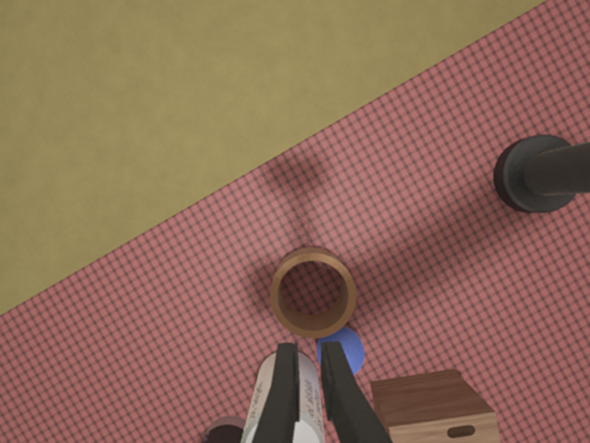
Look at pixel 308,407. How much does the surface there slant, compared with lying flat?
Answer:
90 deg
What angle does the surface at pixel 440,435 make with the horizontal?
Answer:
0 deg
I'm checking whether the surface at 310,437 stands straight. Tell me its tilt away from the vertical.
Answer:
90 deg
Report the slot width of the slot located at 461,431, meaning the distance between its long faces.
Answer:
11 millimetres
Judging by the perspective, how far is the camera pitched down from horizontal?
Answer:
88 deg
